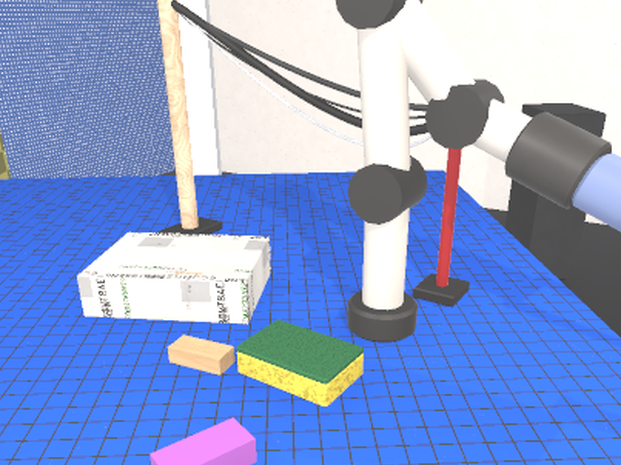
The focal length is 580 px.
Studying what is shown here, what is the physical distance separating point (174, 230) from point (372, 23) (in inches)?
21.21

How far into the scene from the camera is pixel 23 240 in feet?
3.193

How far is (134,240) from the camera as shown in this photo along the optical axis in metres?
0.808

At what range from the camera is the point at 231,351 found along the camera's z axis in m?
0.605

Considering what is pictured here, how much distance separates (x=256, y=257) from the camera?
2.446 feet

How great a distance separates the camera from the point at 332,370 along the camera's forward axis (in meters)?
0.539

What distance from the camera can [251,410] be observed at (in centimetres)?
53.3

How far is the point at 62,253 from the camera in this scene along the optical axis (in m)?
0.919

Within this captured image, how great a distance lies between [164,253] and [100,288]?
0.321ft

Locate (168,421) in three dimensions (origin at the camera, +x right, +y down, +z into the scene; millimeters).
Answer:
(-131, 173, 518)

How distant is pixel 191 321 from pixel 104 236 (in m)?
0.372

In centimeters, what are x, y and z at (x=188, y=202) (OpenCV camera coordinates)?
(-20.1, -4.7, 96.4)

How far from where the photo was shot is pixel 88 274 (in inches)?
27.50
